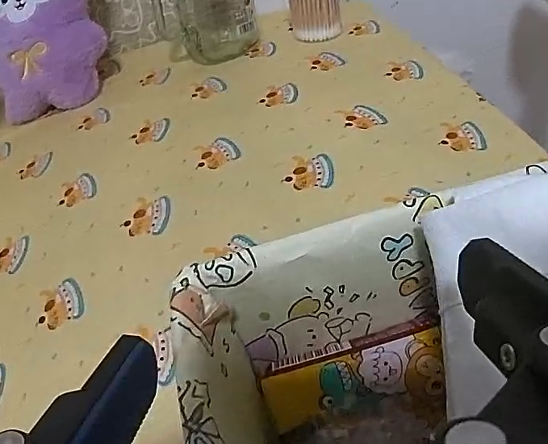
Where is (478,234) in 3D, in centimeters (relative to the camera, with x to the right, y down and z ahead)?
(6.0, 0.4, 13.9)

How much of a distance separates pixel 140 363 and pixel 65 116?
0.447 meters

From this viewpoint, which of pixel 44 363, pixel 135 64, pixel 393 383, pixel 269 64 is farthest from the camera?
pixel 135 64

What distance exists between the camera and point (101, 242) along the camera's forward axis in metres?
0.331

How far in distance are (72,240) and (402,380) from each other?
0.848 ft

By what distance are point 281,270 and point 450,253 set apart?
5.4 cm

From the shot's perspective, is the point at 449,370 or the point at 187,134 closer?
the point at 449,370

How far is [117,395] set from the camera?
95 mm

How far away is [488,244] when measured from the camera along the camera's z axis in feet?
0.346

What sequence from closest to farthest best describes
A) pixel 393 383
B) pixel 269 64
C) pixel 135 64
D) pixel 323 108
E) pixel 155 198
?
pixel 393 383 < pixel 155 198 < pixel 323 108 < pixel 269 64 < pixel 135 64

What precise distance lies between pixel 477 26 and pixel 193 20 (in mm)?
450

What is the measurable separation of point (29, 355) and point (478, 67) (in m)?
0.735

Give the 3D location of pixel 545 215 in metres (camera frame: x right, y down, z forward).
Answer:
(0.080, -0.001, 0.132)

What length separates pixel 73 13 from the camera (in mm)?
457

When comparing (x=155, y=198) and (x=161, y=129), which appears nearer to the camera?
(x=155, y=198)

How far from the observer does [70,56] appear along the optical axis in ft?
1.525

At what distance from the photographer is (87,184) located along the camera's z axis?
384 mm

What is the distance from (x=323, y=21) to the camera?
501 millimetres

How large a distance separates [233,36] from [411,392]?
422mm

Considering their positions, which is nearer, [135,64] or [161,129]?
[161,129]

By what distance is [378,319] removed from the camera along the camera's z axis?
18.4 centimetres

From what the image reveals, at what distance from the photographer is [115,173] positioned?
1.272 feet

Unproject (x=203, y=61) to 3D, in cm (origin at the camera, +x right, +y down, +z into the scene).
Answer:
(-7.8, -17.0, 50.9)
